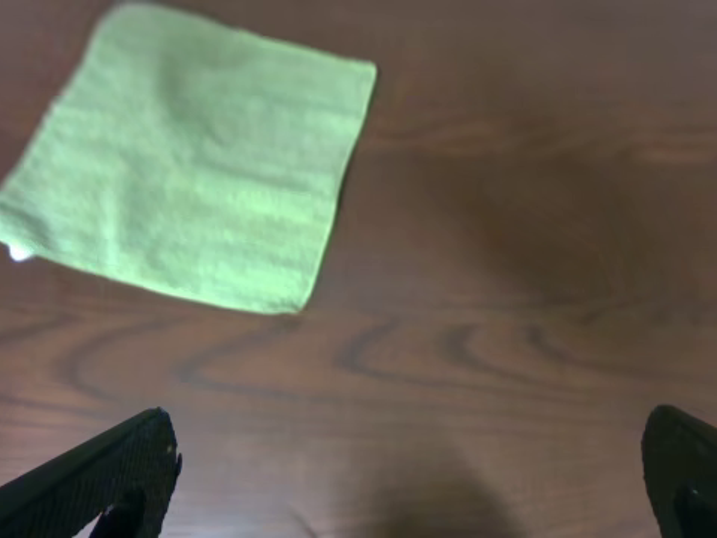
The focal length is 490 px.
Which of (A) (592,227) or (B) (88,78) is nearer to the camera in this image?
(A) (592,227)

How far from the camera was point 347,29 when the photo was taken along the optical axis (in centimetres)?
54.4

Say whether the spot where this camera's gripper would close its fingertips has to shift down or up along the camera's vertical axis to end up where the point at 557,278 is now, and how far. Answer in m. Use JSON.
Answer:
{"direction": "up", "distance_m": 0.025}

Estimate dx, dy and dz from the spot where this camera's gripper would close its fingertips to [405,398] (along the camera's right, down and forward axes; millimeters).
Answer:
(33, 77, 322)

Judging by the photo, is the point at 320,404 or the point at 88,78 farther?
the point at 88,78

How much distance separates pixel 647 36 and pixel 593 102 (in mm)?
126

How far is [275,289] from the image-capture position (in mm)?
448

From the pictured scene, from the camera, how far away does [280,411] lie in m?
0.416

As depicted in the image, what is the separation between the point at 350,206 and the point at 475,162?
5.43 inches

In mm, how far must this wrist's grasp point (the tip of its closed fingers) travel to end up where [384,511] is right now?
335

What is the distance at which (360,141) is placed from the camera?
49.8 centimetres

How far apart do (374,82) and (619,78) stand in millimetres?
279

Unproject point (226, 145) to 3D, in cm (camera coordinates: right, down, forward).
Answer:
(-13.0, -12.3, 49.6)

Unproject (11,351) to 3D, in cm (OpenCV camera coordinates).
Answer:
(-29.2, 7.0, 43.5)

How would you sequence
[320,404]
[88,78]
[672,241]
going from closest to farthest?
1. [320,404]
2. [672,241]
3. [88,78]

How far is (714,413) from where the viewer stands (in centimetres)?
40.4

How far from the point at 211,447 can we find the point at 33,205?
0.283 m

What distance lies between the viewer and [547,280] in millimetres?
448

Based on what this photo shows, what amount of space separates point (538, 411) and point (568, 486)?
6.3 centimetres

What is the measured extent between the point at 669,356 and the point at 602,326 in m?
0.067

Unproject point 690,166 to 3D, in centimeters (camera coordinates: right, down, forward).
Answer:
(35.6, -11.0, 48.5)

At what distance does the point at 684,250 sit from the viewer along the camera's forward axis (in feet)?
1.492

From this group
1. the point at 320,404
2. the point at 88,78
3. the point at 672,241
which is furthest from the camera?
the point at 88,78

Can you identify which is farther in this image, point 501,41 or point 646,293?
point 501,41

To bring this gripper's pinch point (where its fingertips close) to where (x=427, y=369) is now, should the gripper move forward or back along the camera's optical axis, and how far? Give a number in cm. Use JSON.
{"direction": "forward", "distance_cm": 32.9}

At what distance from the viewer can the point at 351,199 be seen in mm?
477

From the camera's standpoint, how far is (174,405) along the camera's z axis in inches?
16.48
